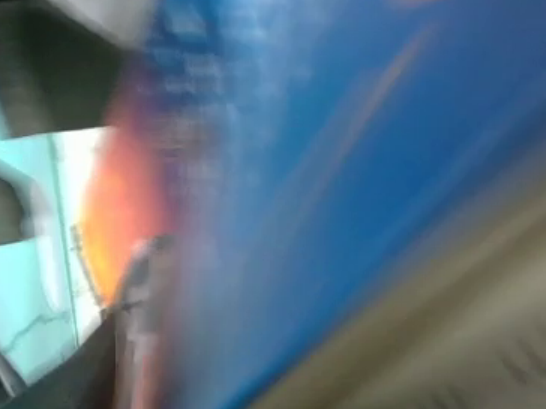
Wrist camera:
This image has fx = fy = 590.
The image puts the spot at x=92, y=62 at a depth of 7.9 inches.
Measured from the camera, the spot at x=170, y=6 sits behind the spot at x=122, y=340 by 1.7 inches.
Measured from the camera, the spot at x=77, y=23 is 7.7 inches away.
